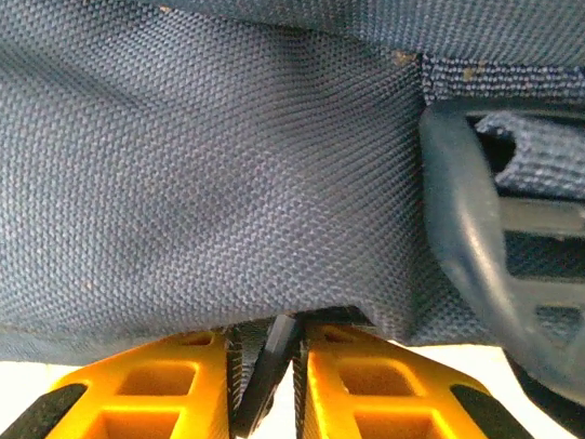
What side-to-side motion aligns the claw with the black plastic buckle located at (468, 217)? Right 2.9cm.
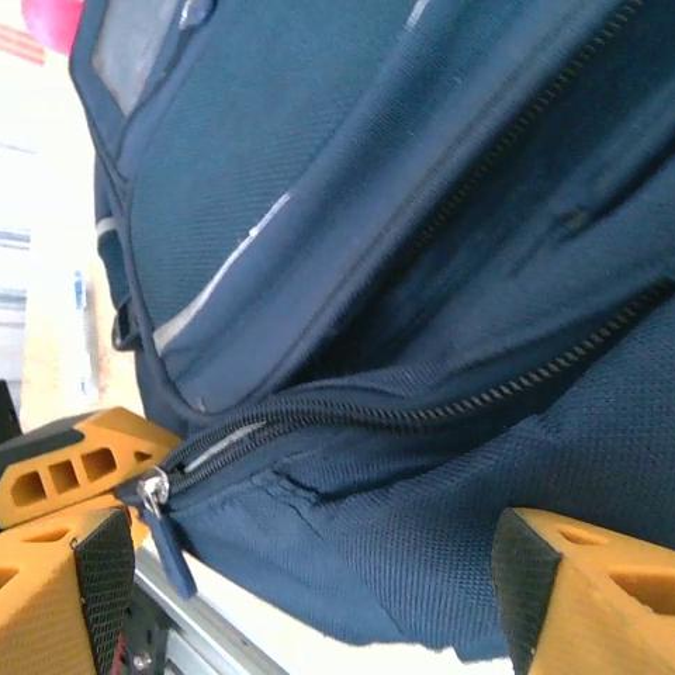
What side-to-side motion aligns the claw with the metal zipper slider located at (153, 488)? Left 4.4cm.
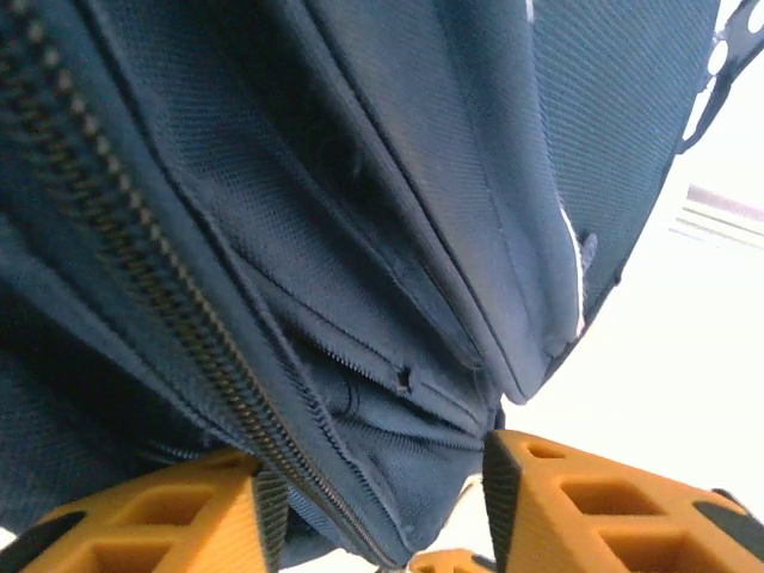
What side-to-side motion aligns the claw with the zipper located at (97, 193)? Left 3.0cm.
